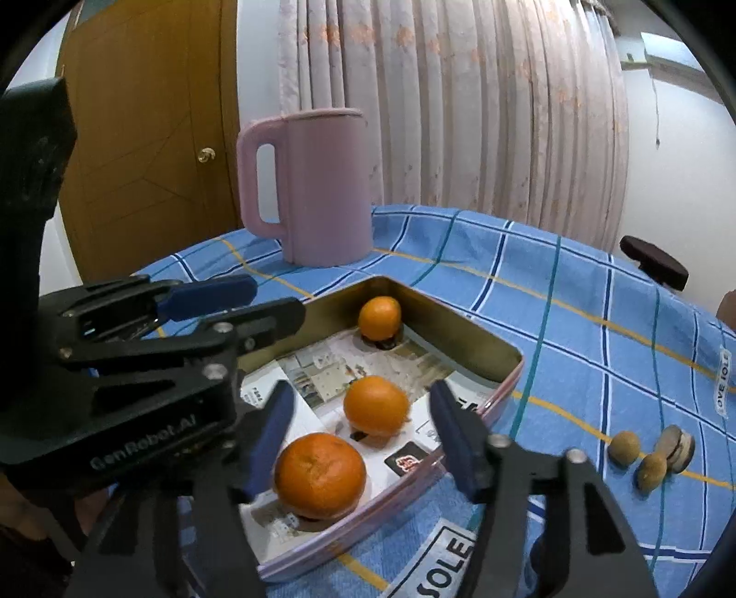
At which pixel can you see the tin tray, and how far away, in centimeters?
[460, 330], 19.6 centimeters

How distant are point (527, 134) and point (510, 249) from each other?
1124 mm

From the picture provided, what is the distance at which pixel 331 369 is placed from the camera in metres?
0.216

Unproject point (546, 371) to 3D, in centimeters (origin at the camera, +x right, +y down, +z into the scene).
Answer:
(15.8, 4.7, 19.6)

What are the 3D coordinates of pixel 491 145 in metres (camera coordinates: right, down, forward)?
(0.586, -0.753, 0.982)

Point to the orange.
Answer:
[376, 405]

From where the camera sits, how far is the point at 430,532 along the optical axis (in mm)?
111

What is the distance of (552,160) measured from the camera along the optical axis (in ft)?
3.504

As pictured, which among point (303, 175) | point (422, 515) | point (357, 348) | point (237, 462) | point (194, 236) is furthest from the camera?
point (194, 236)

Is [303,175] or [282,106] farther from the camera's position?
[282,106]

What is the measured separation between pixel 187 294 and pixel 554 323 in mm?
315

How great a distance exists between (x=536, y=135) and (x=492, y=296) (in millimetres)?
1302

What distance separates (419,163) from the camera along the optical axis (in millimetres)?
925

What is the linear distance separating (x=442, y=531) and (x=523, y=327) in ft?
0.680

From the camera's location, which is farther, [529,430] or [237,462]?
[529,430]

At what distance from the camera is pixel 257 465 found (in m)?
0.070

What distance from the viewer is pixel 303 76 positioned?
646 millimetres

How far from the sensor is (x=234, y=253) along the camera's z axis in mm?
394

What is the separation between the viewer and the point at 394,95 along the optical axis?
787 mm
